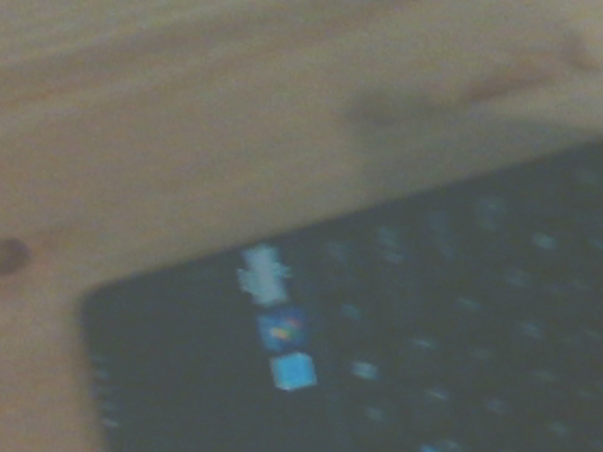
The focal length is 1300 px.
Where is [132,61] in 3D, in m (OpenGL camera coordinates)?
(-0.062, 0.060, -0.484)

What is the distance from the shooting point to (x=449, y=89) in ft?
1.57

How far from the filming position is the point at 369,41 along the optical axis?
18.99 inches

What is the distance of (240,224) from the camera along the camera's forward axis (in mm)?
470

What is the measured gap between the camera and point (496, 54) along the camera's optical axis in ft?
1.57

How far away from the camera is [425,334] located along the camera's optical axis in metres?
0.45

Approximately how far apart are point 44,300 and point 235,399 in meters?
0.08

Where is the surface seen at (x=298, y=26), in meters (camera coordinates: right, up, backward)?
(-0.001, 0.073, -0.484)

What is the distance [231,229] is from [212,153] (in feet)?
0.10

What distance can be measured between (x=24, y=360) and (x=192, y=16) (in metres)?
0.14

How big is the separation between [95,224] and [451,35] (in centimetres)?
14.7

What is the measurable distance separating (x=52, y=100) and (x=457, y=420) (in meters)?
0.19

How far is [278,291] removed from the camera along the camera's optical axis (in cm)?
45.2

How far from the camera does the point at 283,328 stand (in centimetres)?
44.9

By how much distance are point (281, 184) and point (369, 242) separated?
42 mm

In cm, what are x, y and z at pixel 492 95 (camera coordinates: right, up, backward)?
(7.0, 4.8, -47.7)

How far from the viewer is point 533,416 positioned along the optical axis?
1.438ft

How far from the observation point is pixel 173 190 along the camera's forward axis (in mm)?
473
